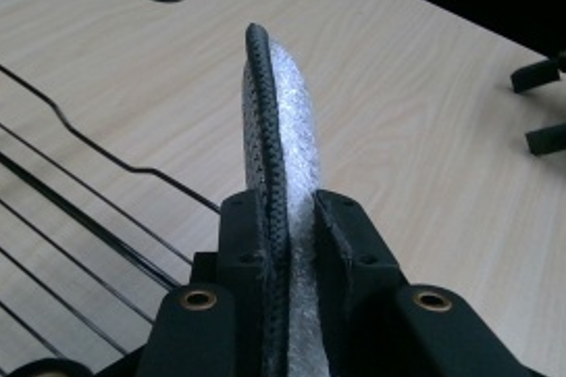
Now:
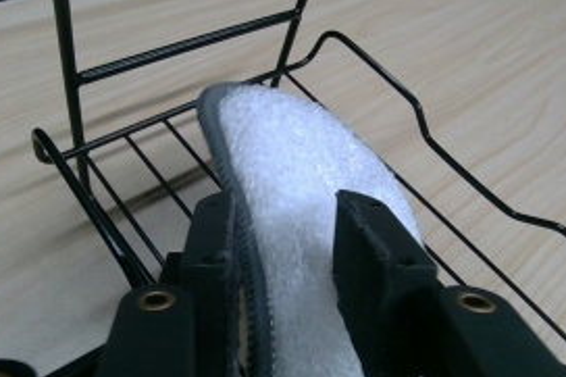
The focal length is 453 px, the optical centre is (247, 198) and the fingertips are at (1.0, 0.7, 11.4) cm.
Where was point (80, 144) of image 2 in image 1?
out of view
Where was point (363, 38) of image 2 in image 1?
[80, 56]
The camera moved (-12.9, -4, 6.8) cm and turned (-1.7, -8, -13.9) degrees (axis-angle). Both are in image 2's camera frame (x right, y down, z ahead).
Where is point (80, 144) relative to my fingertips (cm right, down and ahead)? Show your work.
Same point in image 1: out of view, so can't triangulate
Estimated depth ≈ 16.6 cm
Right of the camera = (x − centre x) × depth ÷ focal length = (80 − 247) × 16.6 ÷ 453 = -6.1 cm
Down from the camera = (y − centre y) × depth ÷ focal length = (144 − 198) × 16.6 ÷ 453 = -2.0 cm
From the fingertips = (right, down, depth) − fingertips = (-6.1, -2.0, 16.6) − (1.0, 0.7, 11.4) = (-7.1, -2.7, 5.2) cm
Between the fingers? no
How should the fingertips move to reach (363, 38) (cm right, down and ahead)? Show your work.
Same point in image 1: (80, 56)
Lens distortion: small
Corrected for the turn = (80, 56) rotated by (1.7, 8, 13.9) degrees = (186, 19)
Parallax in x = 186 − 363 = -177 px
Pixels from centre = 186 − 247 = -61 px
Depth = (focal length × move right − pixels from centre × move ahead) ÷ parallax = (453 × (-12.9) − (-61) × 6.8) ÷ (-177) = (-5843.7 − (-414.8)) ÷ (-177) = -5428.9 ÷ (-177) = 30.7 cm
Right of the camera = (x − centre x) × depth ÷ focal length = (363 − 247) × 30.7 ÷ 453 = 7.9 cm
Down from the camera = (y − centre y) × depth ÷ focal length = (38 − 198) × 30.7 ÷ 453 = -10.8 cm
From the fingertips = (right, down, depth) − fingertips = (7.9, -10.8, 30.7) − (1.0, 0.7, 11.4) = (6.9, -11.5, 19.3) cm
Between the fingers? no
